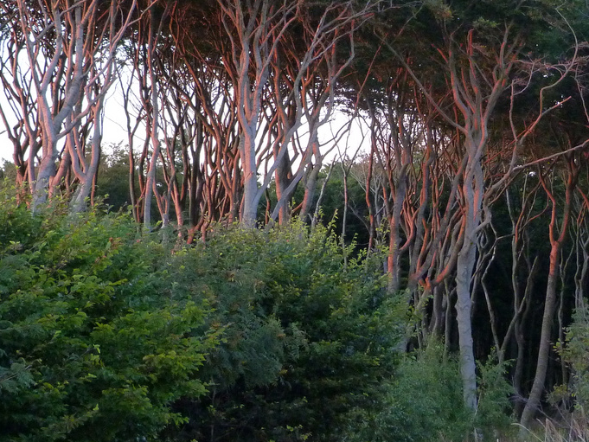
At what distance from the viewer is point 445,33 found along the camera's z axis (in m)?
25.5

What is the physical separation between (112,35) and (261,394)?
34.9 feet

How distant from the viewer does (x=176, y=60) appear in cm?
2856

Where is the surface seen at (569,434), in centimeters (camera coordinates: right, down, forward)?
(241, 188, 950)

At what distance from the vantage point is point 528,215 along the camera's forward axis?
37319mm

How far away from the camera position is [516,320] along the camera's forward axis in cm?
3830

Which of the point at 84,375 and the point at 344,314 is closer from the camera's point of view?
the point at 84,375

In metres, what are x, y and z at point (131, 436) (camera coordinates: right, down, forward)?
(-1.46, 1.94, 10.15)

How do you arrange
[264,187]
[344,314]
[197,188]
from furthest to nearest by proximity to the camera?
[197,188] > [264,187] > [344,314]

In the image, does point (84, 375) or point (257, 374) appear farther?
point (257, 374)

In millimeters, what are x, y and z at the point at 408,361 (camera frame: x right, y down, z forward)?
(2452, 3023, 23448)

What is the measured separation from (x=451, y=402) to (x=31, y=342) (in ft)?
61.1

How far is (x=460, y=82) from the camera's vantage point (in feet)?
89.0

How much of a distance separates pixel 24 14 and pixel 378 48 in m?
8.97

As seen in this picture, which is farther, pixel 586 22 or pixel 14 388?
pixel 586 22

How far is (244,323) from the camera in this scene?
13.5 metres

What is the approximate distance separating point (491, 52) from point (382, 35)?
272 centimetres

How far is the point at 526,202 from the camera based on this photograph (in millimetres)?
36384

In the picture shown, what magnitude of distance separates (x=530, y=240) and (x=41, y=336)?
3380 centimetres

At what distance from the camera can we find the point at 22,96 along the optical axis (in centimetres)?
2358

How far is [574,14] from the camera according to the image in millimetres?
26366

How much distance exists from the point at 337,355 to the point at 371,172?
54.9 feet

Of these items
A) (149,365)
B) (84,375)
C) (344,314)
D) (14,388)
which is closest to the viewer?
(14,388)
